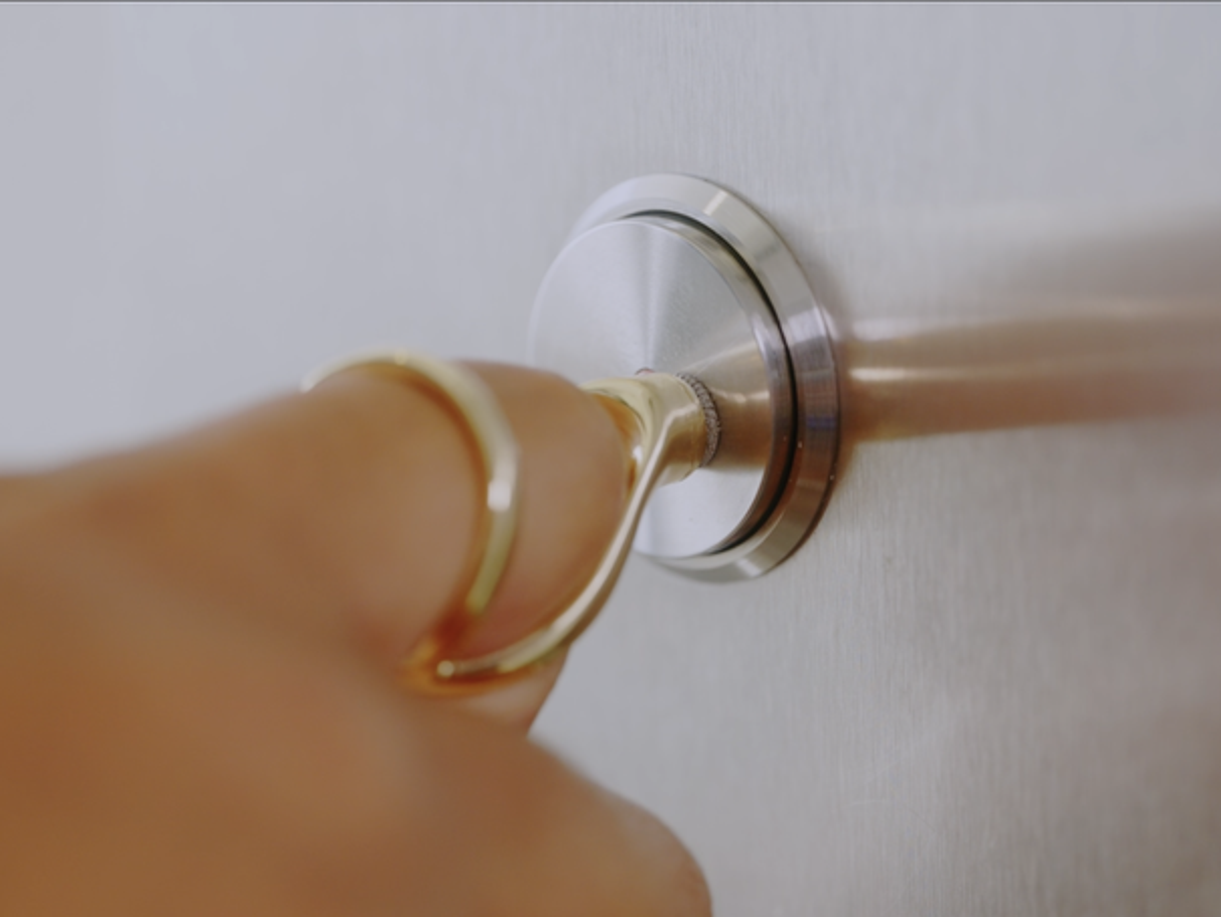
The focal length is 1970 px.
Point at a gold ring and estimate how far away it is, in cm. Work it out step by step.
Position in the image: (494, 492)
Endpoints: (442, 359), (454, 680)
Apparent size = sqrt((454 - 442)^2 + (680 - 359)^2) = 321 px
Physical size: about 2.1 cm
Distance = focal length * physical size / apparent size = 1970 * 2.1 / 321 = 12.9 cm
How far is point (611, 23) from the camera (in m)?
0.18
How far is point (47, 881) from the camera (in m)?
0.10
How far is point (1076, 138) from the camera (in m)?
0.15
